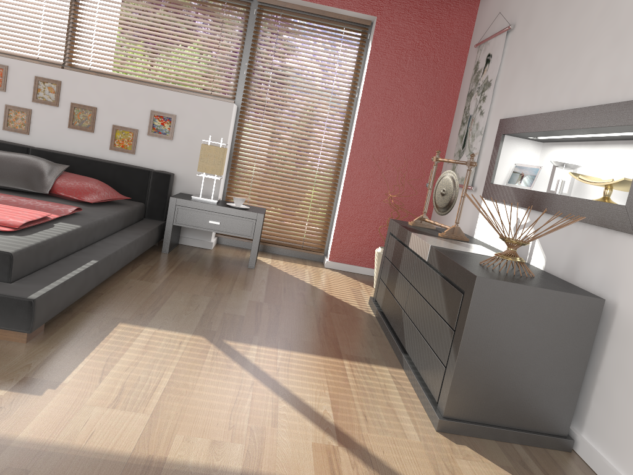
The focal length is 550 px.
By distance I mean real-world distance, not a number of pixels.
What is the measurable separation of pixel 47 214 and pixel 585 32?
9.34 ft

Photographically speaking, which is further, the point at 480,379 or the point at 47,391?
the point at 480,379

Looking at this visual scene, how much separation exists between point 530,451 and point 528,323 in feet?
1.58

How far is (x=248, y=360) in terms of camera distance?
93.9 inches

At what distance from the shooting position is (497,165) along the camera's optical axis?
11.3 feet

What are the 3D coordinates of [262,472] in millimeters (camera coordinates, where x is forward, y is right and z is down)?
(1587, -157, 681)

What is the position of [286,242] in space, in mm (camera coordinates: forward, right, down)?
(4841, -265, 41)

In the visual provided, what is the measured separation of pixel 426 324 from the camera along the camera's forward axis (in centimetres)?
247

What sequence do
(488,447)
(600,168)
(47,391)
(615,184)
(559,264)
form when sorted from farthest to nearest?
(600,168) → (559,264) → (615,184) → (488,447) → (47,391)

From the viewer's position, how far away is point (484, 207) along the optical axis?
3.54 metres

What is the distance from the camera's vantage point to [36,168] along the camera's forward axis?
3675mm

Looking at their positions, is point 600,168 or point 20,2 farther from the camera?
point 20,2

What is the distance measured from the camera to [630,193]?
2.07m

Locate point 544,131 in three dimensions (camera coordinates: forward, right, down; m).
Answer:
(2.86, 1.19, -0.55)

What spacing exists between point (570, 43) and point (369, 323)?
6.11 ft

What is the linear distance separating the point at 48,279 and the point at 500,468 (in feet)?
6.35

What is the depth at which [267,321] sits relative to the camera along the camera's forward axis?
116 inches

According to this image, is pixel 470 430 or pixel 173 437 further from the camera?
pixel 470 430

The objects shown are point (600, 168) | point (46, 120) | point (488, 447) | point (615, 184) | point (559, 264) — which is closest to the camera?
point (488, 447)

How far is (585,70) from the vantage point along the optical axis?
260 centimetres

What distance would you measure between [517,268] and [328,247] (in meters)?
2.60

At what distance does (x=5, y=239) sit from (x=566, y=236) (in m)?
2.50

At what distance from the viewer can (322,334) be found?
115 inches
